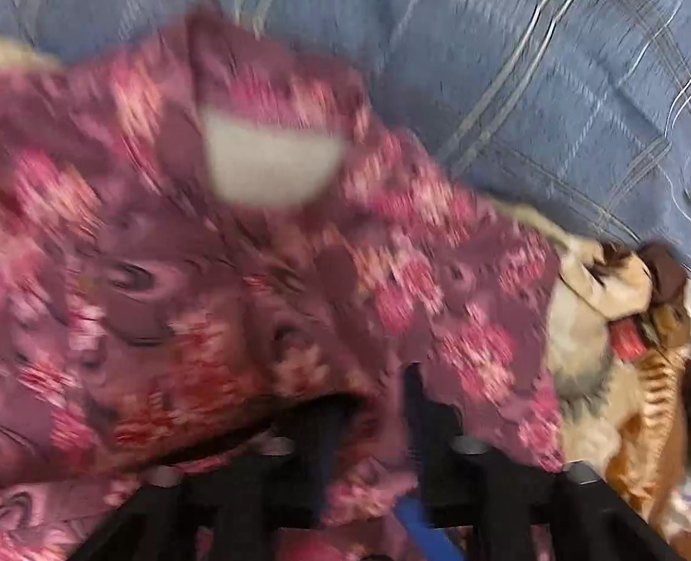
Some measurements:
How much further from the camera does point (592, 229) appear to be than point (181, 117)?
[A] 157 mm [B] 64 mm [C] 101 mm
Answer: A
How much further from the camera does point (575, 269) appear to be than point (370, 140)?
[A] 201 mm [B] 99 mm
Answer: B
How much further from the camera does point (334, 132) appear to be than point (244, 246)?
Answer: 26 mm.
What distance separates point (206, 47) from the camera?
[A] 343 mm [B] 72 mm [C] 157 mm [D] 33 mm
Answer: C
